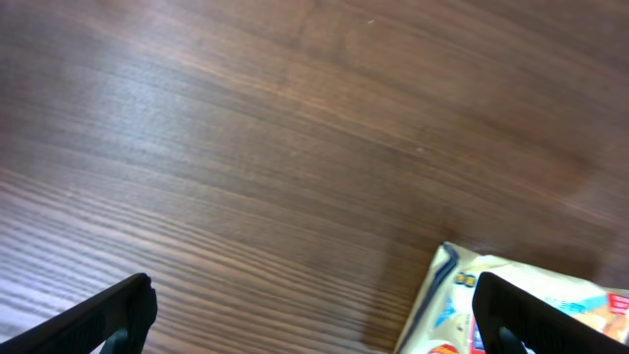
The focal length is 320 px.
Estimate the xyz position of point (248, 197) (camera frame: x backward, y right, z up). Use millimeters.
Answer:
(-270, -57, -16)

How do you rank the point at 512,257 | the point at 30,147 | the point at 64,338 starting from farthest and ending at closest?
the point at 512,257
the point at 30,147
the point at 64,338

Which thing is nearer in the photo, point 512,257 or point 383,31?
point 383,31

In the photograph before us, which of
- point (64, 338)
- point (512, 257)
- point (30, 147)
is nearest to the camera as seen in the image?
point (64, 338)

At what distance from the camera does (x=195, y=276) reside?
26.6 centimetres

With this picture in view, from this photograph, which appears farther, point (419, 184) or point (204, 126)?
point (419, 184)

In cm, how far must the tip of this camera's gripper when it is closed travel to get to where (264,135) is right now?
19.4

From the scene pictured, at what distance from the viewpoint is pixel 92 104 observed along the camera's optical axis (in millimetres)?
253

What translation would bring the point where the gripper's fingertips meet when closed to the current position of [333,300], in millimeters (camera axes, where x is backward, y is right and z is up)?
(-186, 17, -74)

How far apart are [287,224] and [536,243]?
0.793 feet

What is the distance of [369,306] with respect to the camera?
0.937 feet

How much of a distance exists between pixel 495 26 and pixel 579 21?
90 mm

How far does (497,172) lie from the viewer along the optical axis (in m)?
0.30

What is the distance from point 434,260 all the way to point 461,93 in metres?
0.16

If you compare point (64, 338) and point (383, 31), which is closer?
point (64, 338)

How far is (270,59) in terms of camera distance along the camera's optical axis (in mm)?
271

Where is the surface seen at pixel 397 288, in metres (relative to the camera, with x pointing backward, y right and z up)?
(-0.289, 0.075, -0.100)

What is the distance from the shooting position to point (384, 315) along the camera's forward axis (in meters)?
0.29

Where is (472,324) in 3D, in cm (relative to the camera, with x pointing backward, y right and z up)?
(-26.6, 13.2, -12.3)

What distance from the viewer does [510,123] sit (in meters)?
0.30

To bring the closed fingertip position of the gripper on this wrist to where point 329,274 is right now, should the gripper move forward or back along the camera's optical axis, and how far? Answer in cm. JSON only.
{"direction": "forward", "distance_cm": 18.5}

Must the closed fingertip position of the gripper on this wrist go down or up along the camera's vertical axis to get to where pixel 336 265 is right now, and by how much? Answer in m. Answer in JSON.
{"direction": "down", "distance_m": 0.043}

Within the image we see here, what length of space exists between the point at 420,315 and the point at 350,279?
71mm

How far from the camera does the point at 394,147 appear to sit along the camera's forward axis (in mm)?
286

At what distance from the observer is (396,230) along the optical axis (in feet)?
0.94

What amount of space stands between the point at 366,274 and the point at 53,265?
25.7 centimetres

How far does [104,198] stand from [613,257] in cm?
48.0
